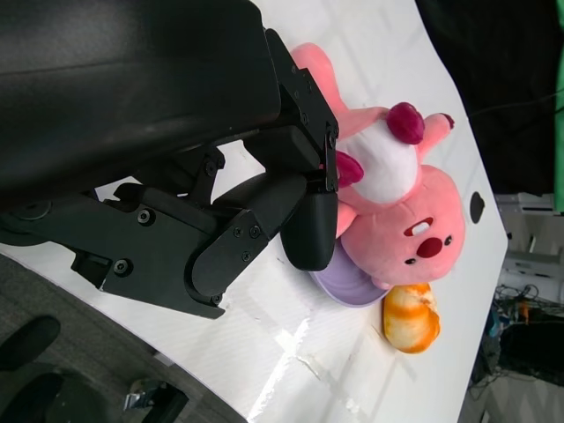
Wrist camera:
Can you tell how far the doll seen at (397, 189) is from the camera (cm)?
28 centimeters

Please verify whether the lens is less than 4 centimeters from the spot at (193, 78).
no

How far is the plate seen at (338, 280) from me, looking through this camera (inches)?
14 inches

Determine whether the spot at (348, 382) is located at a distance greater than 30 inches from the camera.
no

